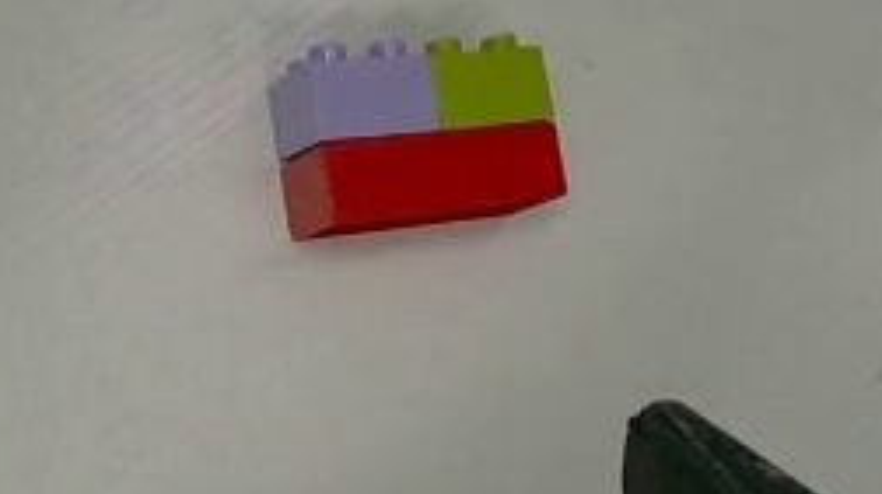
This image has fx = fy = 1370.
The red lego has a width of 21 mm.
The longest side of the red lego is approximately 69 mm.
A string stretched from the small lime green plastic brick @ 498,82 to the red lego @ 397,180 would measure 38 mm.
